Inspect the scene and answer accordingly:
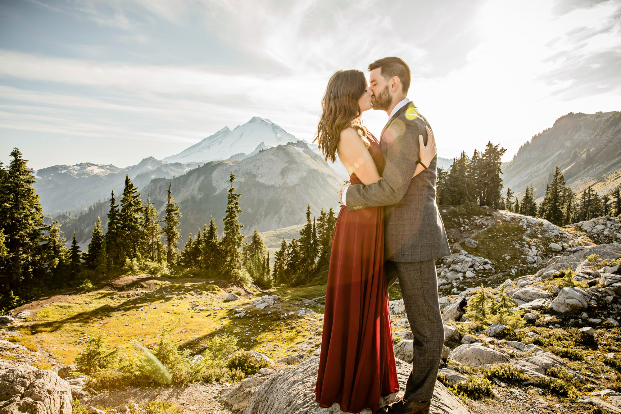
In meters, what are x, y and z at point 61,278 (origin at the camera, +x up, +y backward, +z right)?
(-10.13, -37.59, -35.39)

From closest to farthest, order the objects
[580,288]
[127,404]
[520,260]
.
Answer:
1. [127,404]
2. [580,288]
3. [520,260]

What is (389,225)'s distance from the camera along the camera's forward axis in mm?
3424

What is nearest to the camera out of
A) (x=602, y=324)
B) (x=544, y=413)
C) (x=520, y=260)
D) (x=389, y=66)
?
(x=389, y=66)

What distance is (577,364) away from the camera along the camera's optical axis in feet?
25.2

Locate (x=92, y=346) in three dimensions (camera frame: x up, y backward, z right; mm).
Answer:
(-5857, -11133, -9150)

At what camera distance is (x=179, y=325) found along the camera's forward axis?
23.7 m

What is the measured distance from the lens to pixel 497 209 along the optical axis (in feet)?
169

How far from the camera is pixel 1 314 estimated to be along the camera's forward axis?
22.6 metres

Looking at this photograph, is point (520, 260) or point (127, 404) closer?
point (127, 404)

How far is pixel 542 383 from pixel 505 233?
38.0 meters

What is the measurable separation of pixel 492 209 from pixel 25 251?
224ft

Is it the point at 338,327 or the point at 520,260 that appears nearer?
the point at 338,327

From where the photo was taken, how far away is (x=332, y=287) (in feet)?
13.0

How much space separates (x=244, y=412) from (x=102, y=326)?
23348mm

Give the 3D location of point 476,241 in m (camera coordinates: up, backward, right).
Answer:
(-4.69, -36.41, 22.76)

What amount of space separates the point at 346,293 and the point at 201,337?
21.5 m

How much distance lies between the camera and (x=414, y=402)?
3363 mm

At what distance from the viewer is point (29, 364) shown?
13148 millimetres

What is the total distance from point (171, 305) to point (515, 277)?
124 feet

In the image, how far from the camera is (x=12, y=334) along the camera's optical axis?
18750 mm

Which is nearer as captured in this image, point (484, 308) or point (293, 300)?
point (484, 308)

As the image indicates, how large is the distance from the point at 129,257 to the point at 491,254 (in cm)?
5169
